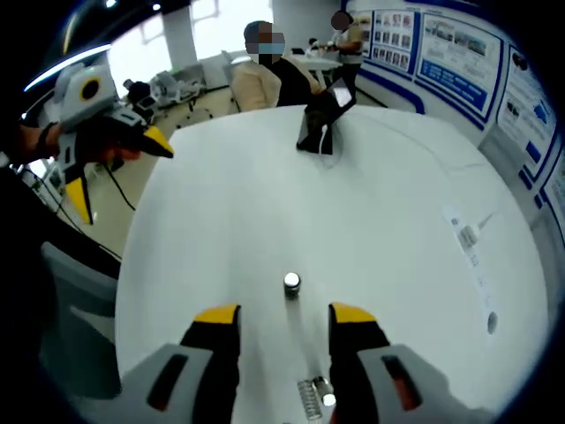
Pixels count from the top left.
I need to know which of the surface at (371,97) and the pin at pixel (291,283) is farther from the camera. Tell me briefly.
Farther: the surface at (371,97)
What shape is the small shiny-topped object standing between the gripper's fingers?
It is a small upright cylinder with a round top.
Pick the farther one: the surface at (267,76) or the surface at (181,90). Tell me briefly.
Farther: the surface at (181,90)
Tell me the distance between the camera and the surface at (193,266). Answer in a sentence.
I'd estimate 21.5cm.
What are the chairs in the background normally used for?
Sitting on
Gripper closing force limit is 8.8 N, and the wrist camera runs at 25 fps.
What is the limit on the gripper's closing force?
The gripper's closing force is limited to 8.8 N.
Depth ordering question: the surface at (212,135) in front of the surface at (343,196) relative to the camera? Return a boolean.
False
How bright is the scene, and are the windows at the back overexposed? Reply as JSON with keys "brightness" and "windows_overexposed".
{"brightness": "bright", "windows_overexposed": true}
